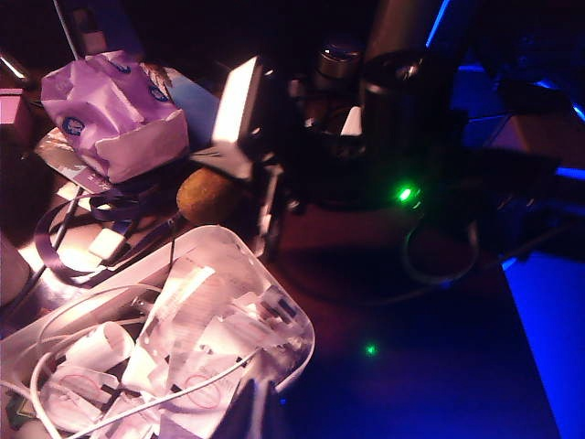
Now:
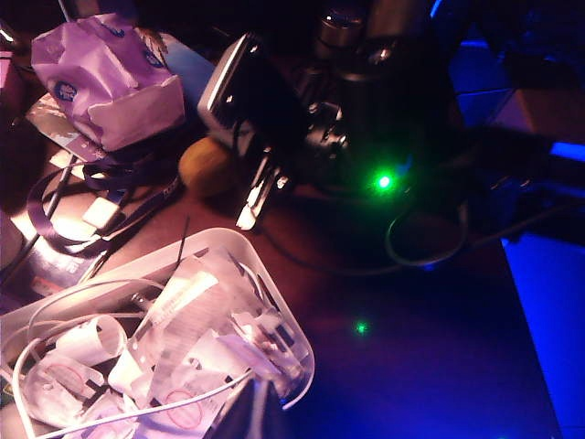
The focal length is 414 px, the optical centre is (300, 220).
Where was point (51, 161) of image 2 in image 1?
[58, 193]
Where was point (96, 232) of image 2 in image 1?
[102, 263]
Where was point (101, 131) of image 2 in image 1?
[107, 164]
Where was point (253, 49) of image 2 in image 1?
moved
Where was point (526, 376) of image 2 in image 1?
[533, 402]
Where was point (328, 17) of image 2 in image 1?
[327, 51]
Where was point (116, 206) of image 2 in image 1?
[122, 236]
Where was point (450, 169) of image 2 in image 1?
moved
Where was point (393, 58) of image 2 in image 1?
moved
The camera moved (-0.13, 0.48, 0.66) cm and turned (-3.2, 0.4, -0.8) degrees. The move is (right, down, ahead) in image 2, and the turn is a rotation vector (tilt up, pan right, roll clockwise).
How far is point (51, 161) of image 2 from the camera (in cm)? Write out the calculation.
In image 1: (58, 193)
Lens distortion: small
With the camera's turn undone = (58, 193) rotated by (3.2, -0.4, 0.8) degrees = (53, 166)
Shift in y = 166 - 161 = 5 px, too small to triangulate
Estimated depth ≈ 44.8 cm
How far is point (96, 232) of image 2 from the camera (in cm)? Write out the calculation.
In image 1: (102, 263)
Lens distortion: small
With the camera's turn undone = (102, 263) rotated by (3.2, -0.4, 0.8) degrees = (99, 237)
Shift in y = 237 - 232 = 5 px, too small to triangulate
Estimated depth ≈ 41.0 cm
